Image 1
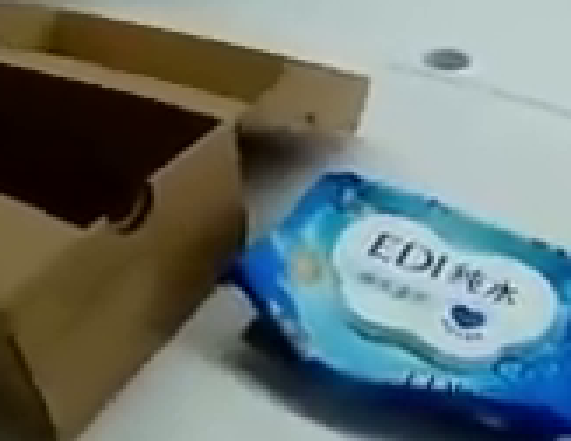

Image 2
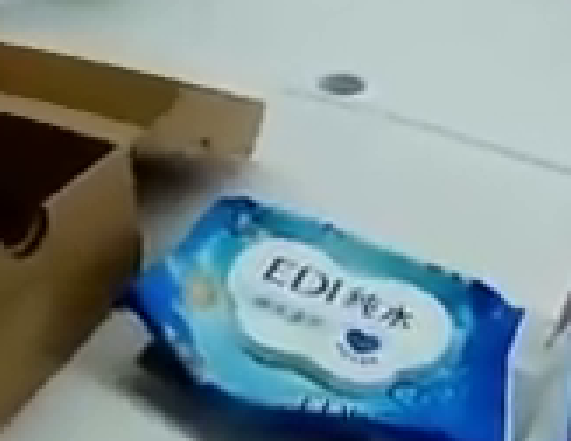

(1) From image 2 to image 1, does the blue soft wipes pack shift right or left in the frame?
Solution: Right.
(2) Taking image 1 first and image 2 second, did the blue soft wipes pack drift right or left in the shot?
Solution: Left.
